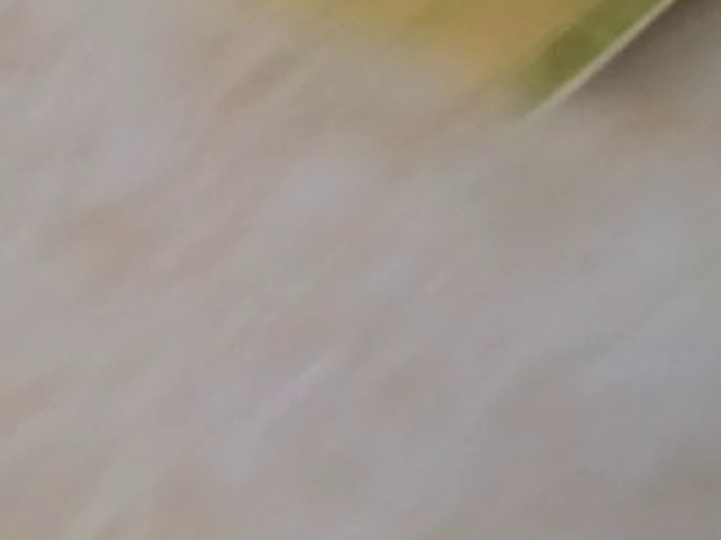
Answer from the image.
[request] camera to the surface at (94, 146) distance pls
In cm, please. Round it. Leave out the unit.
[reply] 37
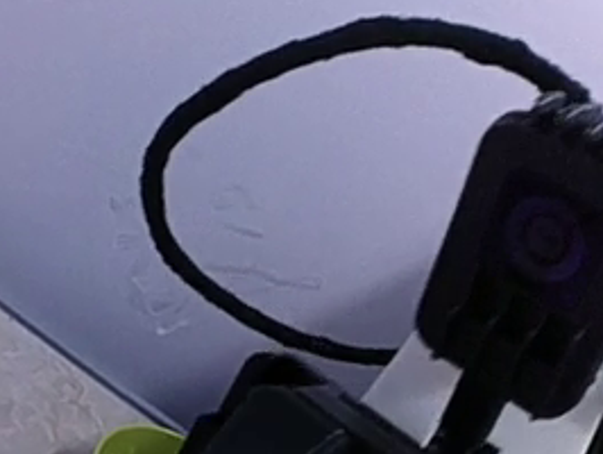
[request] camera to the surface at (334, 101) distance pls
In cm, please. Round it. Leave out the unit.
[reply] 63
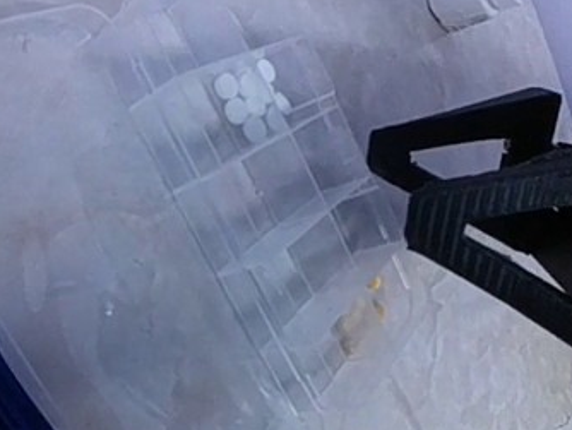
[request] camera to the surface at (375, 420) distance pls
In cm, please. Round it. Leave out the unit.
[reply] 20
